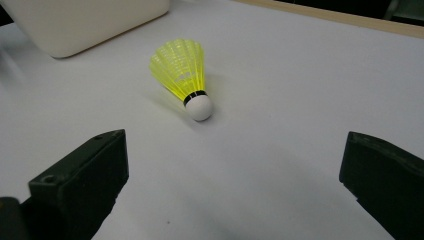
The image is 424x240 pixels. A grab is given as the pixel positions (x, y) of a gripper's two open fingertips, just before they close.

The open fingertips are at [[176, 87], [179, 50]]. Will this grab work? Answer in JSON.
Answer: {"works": false, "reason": "slips"}

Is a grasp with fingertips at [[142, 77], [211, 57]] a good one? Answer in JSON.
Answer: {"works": true}

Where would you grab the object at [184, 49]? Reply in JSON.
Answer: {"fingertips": [[142, 82], [215, 58]]}

